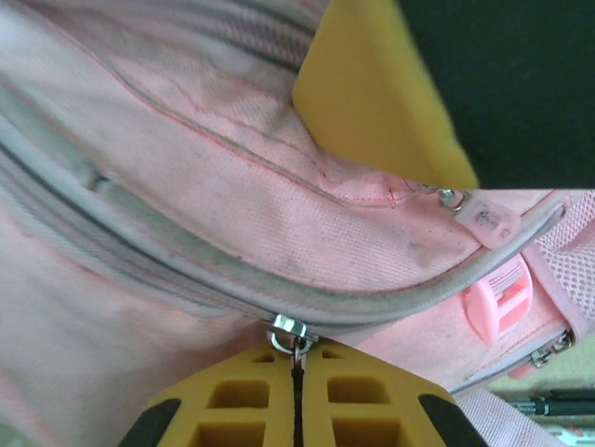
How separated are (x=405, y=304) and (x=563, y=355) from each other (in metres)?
0.178

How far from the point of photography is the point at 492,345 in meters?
0.138

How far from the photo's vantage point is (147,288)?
7.7 centimetres

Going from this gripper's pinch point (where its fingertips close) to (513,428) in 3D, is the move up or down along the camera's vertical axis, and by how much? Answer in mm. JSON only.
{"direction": "down", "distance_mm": 62}

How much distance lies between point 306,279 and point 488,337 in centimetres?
9.1

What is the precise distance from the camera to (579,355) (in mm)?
205

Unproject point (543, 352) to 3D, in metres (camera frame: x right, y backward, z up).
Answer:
(0.118, -0.169, -0.062)

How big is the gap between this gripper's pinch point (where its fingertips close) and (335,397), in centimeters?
2.3

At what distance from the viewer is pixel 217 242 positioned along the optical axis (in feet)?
0.249

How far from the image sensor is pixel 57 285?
0.076 meters

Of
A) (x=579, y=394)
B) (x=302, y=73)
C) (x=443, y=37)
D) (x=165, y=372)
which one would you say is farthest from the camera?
(x=579, y=394)

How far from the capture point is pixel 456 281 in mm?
97

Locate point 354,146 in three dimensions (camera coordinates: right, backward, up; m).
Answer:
(0.011, -0.064, 0.013)

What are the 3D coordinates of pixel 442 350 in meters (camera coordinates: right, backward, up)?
(0.053, -0.127, -0.046)

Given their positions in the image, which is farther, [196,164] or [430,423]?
[196,164]

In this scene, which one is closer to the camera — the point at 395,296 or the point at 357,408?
the point at 357,408

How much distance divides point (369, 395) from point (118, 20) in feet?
0.302

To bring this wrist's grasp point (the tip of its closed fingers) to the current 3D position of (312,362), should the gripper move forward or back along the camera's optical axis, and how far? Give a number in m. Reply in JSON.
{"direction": "back", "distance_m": 0.018}

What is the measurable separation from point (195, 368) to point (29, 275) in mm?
42

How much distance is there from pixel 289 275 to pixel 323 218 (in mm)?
15

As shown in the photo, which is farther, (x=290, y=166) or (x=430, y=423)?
(x=290, y=166)

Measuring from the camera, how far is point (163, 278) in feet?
0.248

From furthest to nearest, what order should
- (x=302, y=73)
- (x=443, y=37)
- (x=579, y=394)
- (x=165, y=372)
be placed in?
1. (x=579, y=394)
2. (x=165, y=372)
3. (x=302, y=73)
4. (x=443, y=37)

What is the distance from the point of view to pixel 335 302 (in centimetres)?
8.3

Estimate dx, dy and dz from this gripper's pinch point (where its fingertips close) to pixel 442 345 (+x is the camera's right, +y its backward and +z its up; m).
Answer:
(0.052, -0.033, -0.009)

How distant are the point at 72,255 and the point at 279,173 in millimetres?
46

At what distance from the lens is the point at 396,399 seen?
0.202 ft
